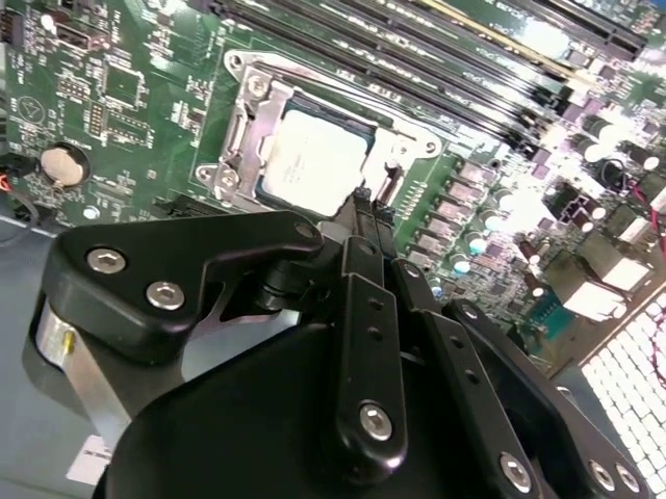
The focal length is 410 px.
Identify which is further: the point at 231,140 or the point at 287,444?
the point at 231,140

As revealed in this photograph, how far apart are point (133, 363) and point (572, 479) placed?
82 millimetres

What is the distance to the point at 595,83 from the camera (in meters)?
0.172

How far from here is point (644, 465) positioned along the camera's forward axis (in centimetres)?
16.4

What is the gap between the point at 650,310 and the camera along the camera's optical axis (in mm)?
184

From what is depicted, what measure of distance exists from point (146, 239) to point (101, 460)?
11.1 cm

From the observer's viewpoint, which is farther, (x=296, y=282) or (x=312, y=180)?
(x=312, y=180)

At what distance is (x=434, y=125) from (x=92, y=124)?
0.160m

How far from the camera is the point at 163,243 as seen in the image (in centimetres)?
8.2

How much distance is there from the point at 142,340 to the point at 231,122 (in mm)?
138

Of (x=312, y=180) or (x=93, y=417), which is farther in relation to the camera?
(x=312, y=180)

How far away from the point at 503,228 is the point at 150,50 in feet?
0.606

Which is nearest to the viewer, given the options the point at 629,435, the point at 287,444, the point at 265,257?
the point at 287,444

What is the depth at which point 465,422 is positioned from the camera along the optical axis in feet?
0.231

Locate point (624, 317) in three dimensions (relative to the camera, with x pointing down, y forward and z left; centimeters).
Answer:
(3.3, 19.4, -13.9)

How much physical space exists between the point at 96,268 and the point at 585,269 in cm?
20.9

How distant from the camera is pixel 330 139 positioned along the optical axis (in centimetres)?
18.3

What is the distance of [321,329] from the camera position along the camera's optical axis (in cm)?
8.7

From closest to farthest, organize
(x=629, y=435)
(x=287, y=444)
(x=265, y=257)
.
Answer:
(x=287, y=444)
(x=265, y=257)
(x=629, y=435)

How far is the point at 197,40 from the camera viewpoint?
0.172 meters

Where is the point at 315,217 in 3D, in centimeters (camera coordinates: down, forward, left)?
(-1.5, 20.6, 0.8)

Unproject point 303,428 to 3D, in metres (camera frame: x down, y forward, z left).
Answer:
(0.029, 0.065, 0.004)

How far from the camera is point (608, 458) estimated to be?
0.266 ft
